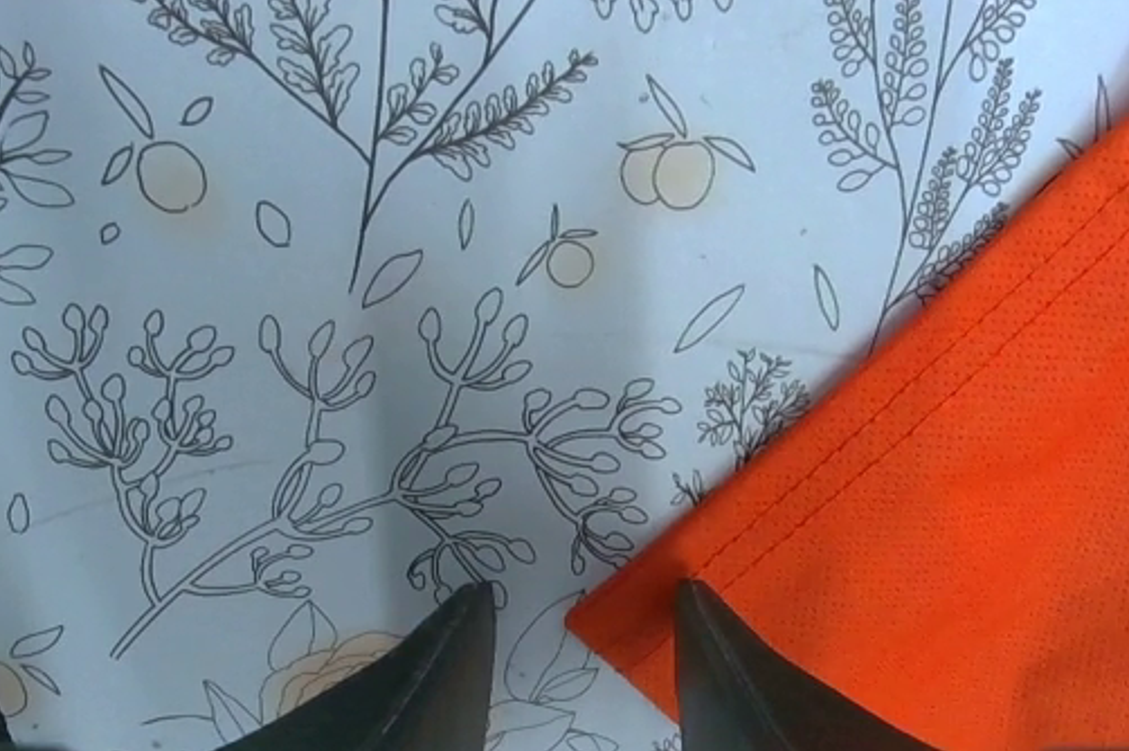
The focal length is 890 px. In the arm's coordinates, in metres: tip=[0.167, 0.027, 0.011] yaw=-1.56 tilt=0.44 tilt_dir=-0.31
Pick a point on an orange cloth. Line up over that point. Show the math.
Orange cloth: pixel (1031, 540)
Spot straight below the gripper: (578, 580)
Error right in the image: about 0.082 m
Error up in the image: about 0.004 m
Image right, in the arm's axes = (cos(yaw), sin(yaw)) = (cos(-1.56), sin(-1.56)) = (0.011, -1.000)
Image up, in the arm's axes = (-sin(yaw), cos(yaw)) = (1.000, 0.011)
Move = error right * image right + error up * image up = 0.082 * (0.011, -1.000) + 0.004 * (1.000, 0.011) = (0.005, -0.082) m
Target = tip + move = (0.167, 0.027) + (0.005, -0.082) = (0.172, -0.055) m
Length of the move = sqrt(0.005^2 + (-0.082)^2) = 0.082 m
Lined up before moving (within 0.02 m)? 0.082 >= 0.02, so no
